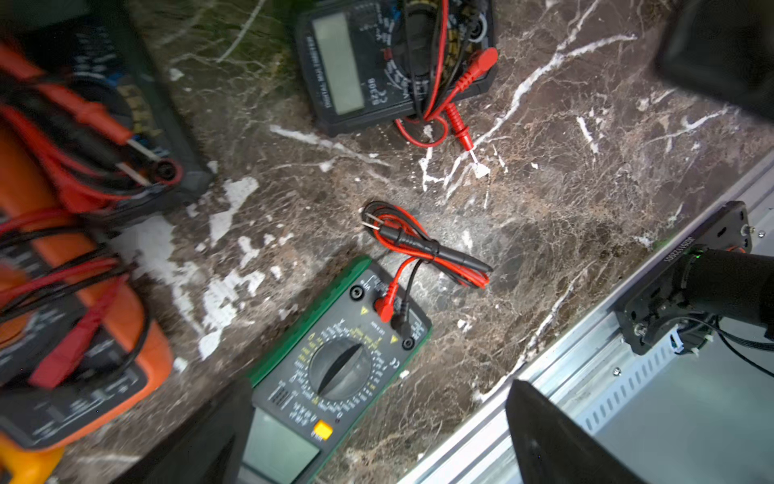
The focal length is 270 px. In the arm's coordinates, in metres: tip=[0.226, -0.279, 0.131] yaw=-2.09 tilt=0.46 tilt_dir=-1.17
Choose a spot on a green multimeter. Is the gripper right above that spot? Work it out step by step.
Green multimeter: at (335, 368)
Spot straight below the gripper: (339, 306)
Gap right in the image: about -0.003 m
Gap up in the image: about -0.041 m
Image right, in the arm's axes = (cos(yaw), sin(yaw)) = (cos(-2.09), sin(-2.09)) = (-0.496, -0.868)
Image up, in the arm's axes = (-sin(yaw), cos(yaw)) = (0.868, -0.496)
Move = gap right * image right + gap up * image up = -0.003 * (-0.496, -0.868) + (-0.041) * (0.868, -0.496) = (-0.034, 0.023) m
Goal = tip + move = (0.226, -0.279) + (-0.034, 0.023) = (0.192, -0.256) m
Distance to move = sqrt((-0.034)^2 + 0.023^2) = 0.041 m
Lined up (within 0.02 m)? 0.041 >= 0.02, so no
